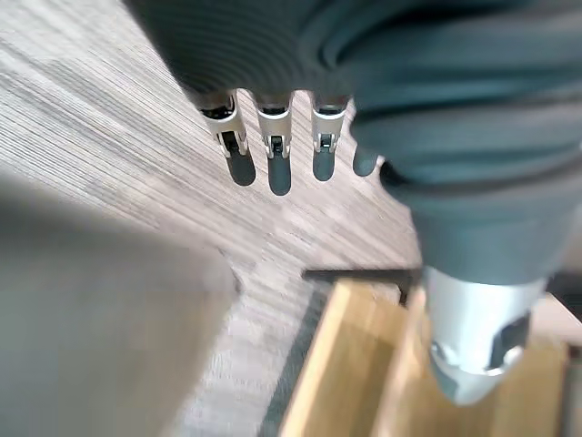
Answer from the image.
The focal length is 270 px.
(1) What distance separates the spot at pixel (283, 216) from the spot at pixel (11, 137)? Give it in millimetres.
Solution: 416 mm
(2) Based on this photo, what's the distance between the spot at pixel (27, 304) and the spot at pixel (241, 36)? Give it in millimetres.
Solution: 101 mm
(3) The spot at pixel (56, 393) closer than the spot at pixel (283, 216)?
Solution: yep
